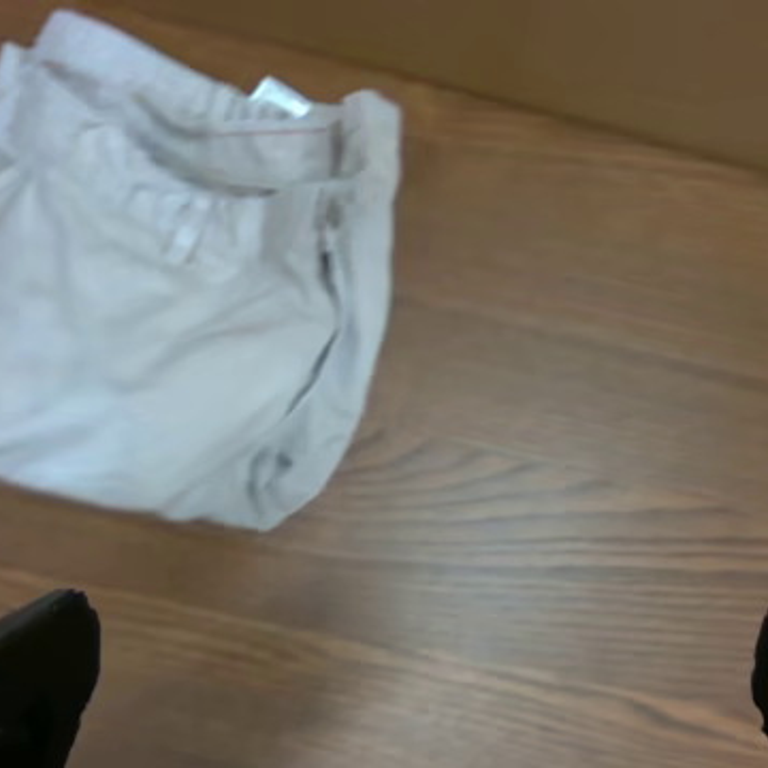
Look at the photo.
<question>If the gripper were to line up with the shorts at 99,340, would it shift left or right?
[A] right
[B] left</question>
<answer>B</answer>
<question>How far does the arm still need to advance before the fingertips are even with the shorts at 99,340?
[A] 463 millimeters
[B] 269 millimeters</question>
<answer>B</answer>
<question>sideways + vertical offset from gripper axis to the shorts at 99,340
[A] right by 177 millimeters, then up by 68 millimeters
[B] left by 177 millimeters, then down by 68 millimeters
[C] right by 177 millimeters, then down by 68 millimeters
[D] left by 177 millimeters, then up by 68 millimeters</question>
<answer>B</answer>
